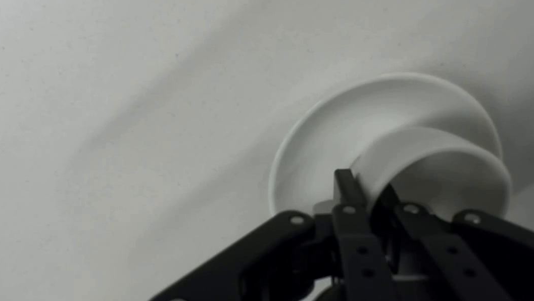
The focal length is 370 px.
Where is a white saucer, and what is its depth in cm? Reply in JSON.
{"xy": [307, 145], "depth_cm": 18.9}
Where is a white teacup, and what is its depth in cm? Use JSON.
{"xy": [398, 147], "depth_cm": 16.1}
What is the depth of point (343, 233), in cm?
10.9
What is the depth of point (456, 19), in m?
0.177
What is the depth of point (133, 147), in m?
0.188
